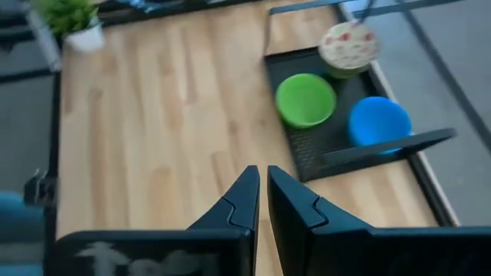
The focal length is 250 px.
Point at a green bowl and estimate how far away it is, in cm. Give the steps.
Position in the image: (305, 95)
Endpoints: (293, 76), (317, 123)
Apparent span = √((317 - 293)² + (123 - 76)²) = 53 px
Physical span ≈ 11.4 cm
Distance = focal length × physical span / apparent span = 250 × 11.4 / 53 = 53.8 cm
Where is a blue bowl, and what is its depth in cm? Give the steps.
Position in the image: (379, 125)
Endpoints: (348, 125), (407, 113)
Apparent span = √((407 - 348)² + (125 - 113)²) = 60 px
Physical span ≈ 11.9 cm
Distance = focal length × physical span / apparent span = 250 × 11.9 / 60 = 49.6 cm
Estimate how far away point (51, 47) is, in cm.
60.6
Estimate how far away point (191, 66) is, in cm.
61.9
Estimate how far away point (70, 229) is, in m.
0.477
